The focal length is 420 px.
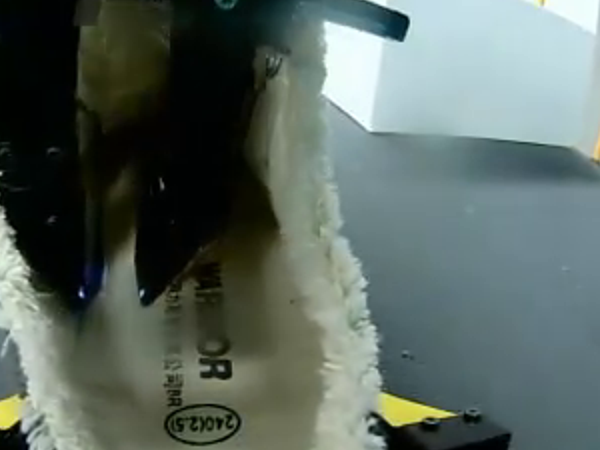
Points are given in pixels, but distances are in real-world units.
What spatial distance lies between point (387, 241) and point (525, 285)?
7.7 centimetres

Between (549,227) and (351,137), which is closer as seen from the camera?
(549,227)

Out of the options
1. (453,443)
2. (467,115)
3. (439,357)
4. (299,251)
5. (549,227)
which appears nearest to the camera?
(453,443)

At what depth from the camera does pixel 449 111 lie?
1.134 feet

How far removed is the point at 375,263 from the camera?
0.19 metres

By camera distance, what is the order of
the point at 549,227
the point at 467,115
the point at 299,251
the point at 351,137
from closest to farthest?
the point at 299,251 → the point at 549,227 → the point at 351,137 → the point at 467,115

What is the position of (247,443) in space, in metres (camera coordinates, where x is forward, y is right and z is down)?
(0.091, -0.011, 0.052)

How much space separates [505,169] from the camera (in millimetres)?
317

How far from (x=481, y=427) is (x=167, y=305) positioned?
9.4 centimetres

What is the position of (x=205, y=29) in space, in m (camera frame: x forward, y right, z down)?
(0.080, -0.018, -0.041)

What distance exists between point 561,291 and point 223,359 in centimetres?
18.1

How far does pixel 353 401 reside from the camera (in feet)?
0.25

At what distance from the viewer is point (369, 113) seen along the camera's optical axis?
1.080ft

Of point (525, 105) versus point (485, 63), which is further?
point (525, 105)

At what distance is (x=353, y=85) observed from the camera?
34.8 centimetres

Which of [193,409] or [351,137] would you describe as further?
[351,137]

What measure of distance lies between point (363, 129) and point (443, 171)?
0.08 meters

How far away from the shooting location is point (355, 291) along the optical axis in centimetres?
9.0

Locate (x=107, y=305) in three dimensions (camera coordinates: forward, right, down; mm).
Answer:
(118, -58, 25)

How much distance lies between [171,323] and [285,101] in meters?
0.07

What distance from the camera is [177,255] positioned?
117 mm

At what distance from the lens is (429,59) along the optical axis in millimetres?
312

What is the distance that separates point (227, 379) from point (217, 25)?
8.8cm
